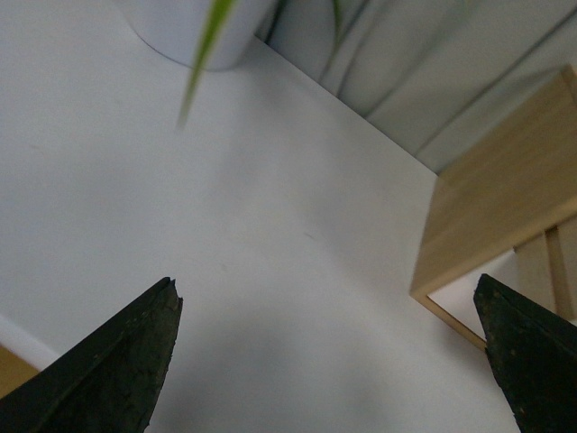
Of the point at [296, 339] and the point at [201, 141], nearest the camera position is the point at [296, 339].
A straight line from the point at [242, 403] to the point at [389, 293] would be 19.2 cm long.
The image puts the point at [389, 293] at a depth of 37.0 cm.
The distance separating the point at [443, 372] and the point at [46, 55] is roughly 48.7 cm.
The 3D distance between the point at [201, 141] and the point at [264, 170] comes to 7.3 cm.
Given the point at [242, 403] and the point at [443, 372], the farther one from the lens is the point at [443, 372].
